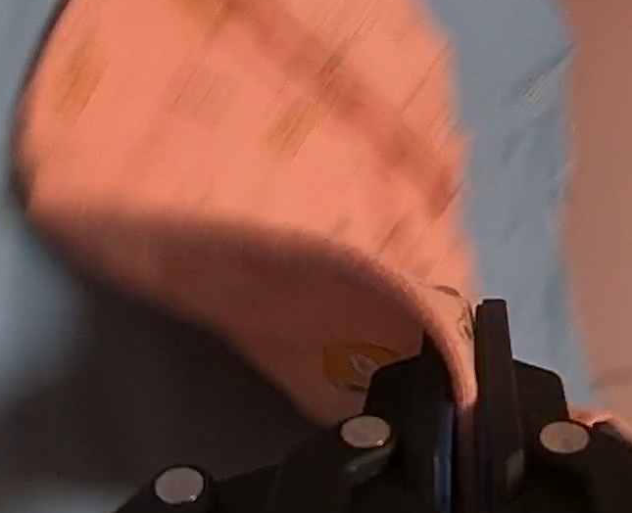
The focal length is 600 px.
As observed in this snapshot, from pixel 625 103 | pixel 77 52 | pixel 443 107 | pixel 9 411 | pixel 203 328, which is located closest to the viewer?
pixel 9 411

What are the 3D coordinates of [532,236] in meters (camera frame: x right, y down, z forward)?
(0.250, -0.021, 0.669)

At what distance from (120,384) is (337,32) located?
0.269 m

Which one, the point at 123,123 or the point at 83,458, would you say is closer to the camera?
the point at 83,458

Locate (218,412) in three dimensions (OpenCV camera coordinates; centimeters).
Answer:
(-4.1, 6.3, 23.7)

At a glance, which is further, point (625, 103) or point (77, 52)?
point (625, 103)

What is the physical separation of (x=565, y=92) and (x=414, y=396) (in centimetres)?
82.9

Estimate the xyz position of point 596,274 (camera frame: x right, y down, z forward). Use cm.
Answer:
(56.7, 4.7, 114.0)

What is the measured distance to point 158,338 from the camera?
0.719ft

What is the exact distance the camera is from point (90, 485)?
0.589 feet

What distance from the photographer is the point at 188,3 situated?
0.254 meters

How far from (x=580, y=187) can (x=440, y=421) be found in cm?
124.9

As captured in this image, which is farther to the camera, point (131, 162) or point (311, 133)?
point (311, 133)

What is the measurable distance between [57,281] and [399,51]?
13.66 inches

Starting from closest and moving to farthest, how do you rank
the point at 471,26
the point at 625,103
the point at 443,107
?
the point at 443,107
the point at 471,26
the point at 625,103

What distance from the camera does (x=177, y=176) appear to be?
24.3 cm

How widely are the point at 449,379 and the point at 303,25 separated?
11.41 inches

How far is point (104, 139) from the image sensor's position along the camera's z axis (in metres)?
0.208

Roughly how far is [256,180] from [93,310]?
11.7 centimetres

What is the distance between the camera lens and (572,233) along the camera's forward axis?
119.0 centimetres

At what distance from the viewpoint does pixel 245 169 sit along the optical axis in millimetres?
282

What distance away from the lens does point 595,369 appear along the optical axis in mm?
1102

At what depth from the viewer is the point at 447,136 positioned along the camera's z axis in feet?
1.693
